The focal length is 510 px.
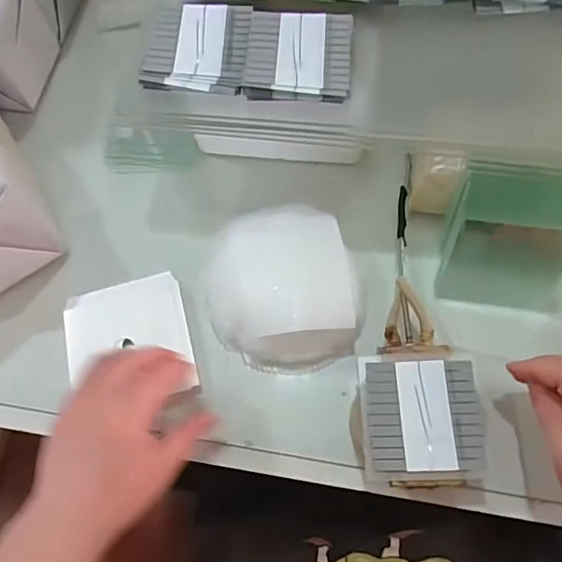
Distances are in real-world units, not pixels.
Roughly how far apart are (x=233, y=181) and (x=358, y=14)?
190 millimetres

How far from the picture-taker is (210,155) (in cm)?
52.7

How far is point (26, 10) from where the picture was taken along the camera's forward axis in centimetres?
52.9

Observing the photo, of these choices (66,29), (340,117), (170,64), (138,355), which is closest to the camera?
(138,355)

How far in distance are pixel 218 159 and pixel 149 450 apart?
309mm

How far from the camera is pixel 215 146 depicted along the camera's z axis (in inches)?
20.57

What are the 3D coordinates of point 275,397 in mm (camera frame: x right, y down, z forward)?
(-5, 98, 426)

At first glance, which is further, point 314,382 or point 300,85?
point 314,382

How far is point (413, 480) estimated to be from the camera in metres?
0.354

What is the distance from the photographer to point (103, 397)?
334 mm

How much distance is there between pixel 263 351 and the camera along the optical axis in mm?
417

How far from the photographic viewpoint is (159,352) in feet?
1.223

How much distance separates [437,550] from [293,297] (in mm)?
221

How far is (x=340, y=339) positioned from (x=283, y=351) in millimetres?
48

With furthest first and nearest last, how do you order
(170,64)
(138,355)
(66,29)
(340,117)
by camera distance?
1. (66,29)
2. (340,117)
3. (170,64)
4. (138,355)

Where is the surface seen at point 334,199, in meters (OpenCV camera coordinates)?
(0.052, -0.080, 0.501)

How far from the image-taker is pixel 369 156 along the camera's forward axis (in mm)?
503

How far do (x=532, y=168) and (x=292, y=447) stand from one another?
0.281 metres

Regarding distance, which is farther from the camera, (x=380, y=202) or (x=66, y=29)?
(x=66, y=29)

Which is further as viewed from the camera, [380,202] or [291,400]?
[380,202]

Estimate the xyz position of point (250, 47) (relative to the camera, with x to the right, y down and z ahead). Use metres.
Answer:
(-0.024, -0.182, 0.400)

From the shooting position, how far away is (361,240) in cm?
47.7

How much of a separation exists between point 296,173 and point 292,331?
18.3 centimetres
